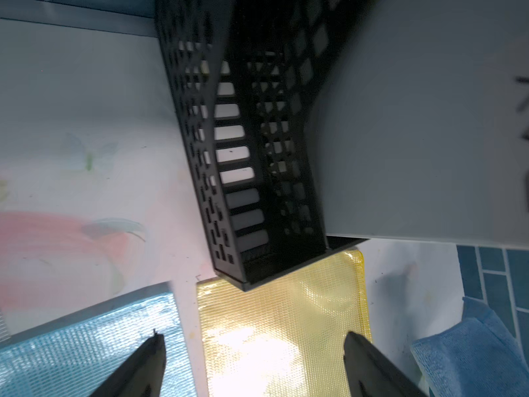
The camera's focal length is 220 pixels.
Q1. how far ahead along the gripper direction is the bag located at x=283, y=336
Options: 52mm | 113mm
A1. 113mm

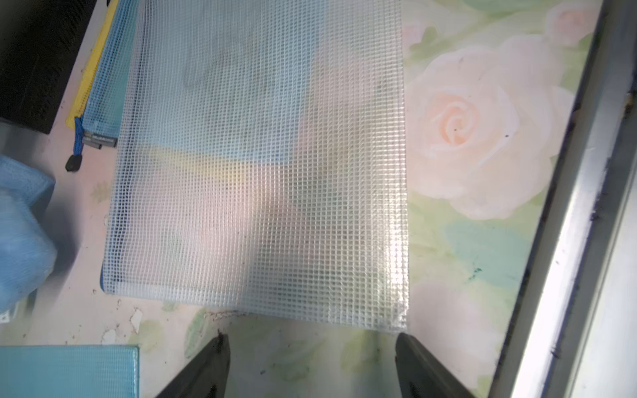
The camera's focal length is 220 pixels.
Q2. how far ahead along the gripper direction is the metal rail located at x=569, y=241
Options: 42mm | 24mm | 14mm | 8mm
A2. 24mm

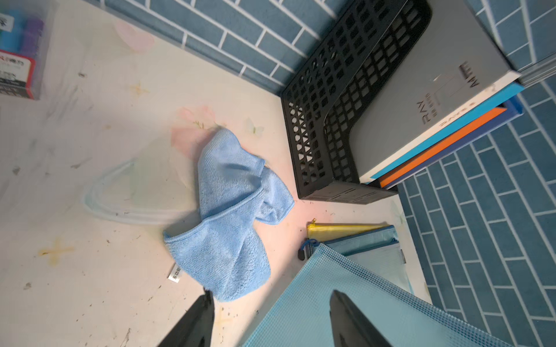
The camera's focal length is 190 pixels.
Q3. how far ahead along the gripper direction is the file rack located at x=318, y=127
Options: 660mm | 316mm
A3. 316mm

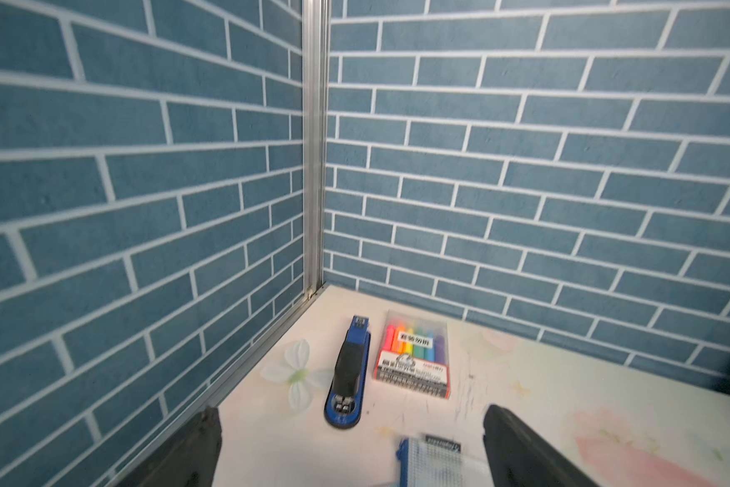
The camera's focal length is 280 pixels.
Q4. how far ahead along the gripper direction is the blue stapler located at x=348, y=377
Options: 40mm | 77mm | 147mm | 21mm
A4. 147mm

